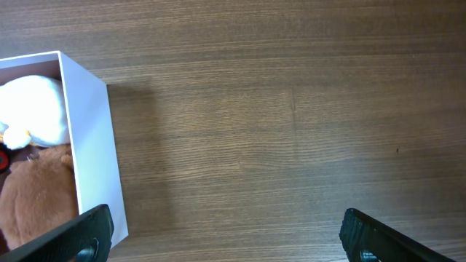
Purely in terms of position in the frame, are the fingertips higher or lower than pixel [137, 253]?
The fingertips are higher in the frame.
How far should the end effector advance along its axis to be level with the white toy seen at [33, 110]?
The white toy seen at [33, 110] is 13.4 cm ahead.
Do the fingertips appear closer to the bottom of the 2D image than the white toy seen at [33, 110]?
Yes.
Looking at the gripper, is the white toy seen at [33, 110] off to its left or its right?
Easy: left.
